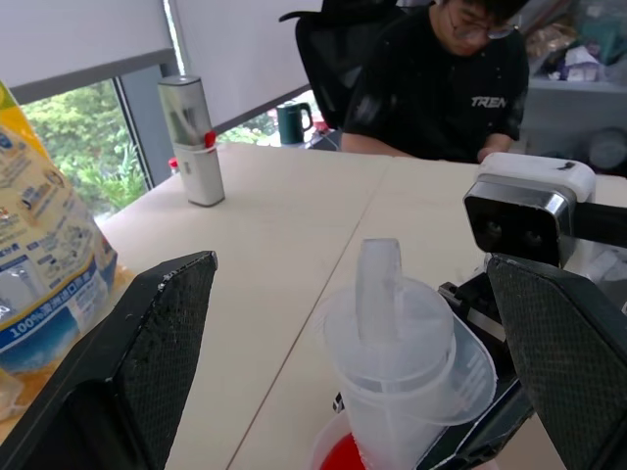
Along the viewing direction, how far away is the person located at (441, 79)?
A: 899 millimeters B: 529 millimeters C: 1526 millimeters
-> A: 899 millimeters
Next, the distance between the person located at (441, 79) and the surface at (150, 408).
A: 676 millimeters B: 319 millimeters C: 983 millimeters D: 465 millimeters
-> C: 983 millimeters
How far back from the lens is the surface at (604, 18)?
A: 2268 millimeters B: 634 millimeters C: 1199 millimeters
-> C: 1199 millimeters
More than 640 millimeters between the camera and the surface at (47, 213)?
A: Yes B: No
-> B: No
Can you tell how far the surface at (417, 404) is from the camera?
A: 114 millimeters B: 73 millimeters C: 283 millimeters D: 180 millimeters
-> A: 114 millimeters
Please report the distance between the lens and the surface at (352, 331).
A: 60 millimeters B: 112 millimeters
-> B: 112 millimeters
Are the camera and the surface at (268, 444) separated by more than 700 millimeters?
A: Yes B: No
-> B: No
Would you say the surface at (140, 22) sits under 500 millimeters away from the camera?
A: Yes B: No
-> B: No
